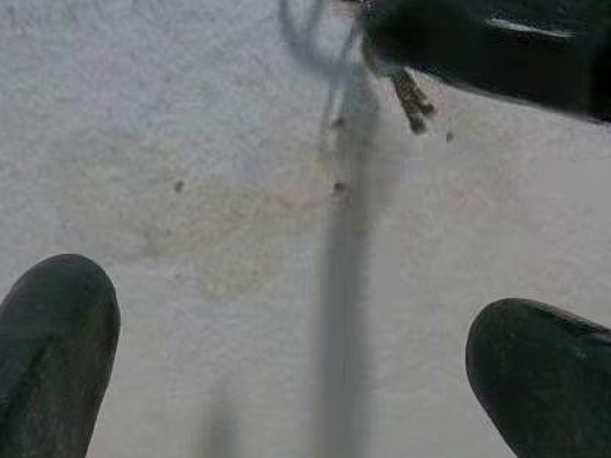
How far off is pixel 152,25 from whoever took this picture? Answer in a sentence. Answer: Pixel 152,25 sits about 20.6 centimetres away.
Depth reading at pixel 144,210? Tell me briefly. Answer: Roughly 23.0 centimetres.
Depth estimate for pixel 28,2, please. Tell me briefly. Answer: 18.9 centimetres from the camera.
